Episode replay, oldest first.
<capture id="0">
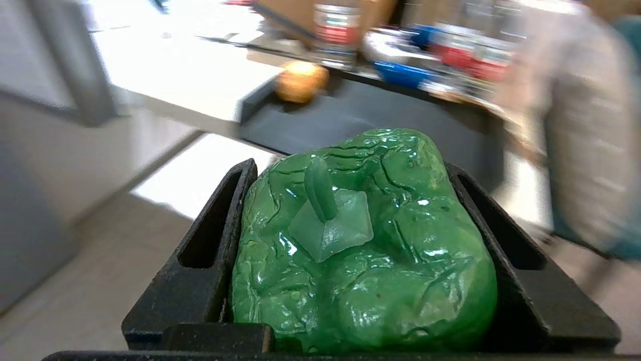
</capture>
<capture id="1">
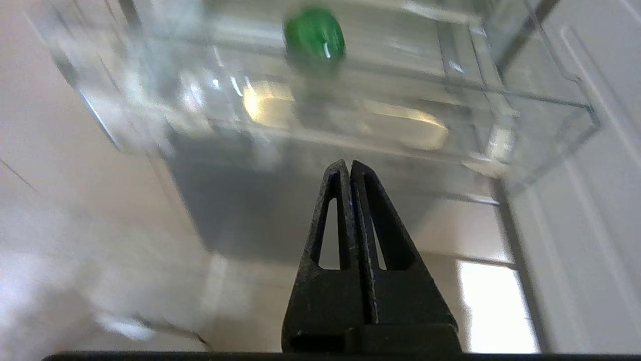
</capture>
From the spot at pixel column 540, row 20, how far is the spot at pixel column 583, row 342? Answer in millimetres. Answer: 323 millimeters
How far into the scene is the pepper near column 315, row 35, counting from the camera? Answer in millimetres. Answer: 403 millimeters
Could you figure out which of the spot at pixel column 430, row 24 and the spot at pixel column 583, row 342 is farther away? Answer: the spot at pixel column 430, row 24
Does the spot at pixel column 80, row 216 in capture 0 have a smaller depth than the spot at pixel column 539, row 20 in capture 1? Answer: no
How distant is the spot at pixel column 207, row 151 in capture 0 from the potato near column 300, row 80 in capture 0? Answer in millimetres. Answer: 1327 millimeters
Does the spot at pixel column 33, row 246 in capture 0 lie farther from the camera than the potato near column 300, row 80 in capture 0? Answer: yes
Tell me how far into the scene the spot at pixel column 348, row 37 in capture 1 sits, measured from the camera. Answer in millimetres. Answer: 496 millimeters
